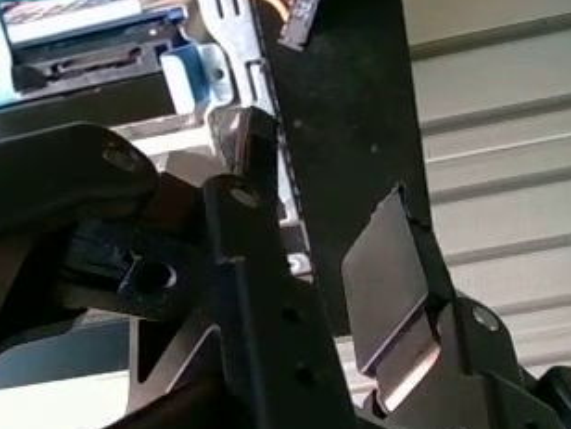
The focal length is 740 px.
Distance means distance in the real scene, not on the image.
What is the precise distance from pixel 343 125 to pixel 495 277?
0.25 m

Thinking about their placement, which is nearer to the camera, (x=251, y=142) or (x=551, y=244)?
(x=251, y=142)

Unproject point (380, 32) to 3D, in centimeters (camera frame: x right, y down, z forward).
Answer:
(2.3, -4.4, 18.0)

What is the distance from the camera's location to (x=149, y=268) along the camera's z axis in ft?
0.38

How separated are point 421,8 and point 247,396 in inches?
11.96

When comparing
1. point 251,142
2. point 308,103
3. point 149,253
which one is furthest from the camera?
point 308,103

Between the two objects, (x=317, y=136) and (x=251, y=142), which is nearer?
(x=251, y=142)

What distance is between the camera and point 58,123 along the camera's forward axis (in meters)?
0.21

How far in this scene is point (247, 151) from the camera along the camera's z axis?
0.14 metres

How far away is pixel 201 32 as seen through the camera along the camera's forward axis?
201 millimetres

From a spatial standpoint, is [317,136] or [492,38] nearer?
[317,136]

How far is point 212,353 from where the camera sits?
0.09m

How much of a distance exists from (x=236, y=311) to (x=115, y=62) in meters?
0.14

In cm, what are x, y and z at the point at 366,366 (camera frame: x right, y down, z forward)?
(1.5, 2.8, 13.3)

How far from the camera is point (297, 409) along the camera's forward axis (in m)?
0.08

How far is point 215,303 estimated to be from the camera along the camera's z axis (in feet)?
0.31

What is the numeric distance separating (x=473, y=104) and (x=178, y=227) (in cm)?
28.4

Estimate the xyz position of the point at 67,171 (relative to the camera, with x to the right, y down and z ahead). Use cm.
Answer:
(-3.0, -0.6, 10.0)

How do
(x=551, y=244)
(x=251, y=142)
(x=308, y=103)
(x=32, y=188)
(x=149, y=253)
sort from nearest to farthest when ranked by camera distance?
(x=32, y=188)
(x=149, y=253)
(x=251, y=142)
(x=308, y=103)
(x=551, y=244)

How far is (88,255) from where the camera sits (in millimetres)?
107

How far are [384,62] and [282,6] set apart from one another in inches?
1.19

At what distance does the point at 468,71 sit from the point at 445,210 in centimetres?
7.6

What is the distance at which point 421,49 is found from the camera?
359mm
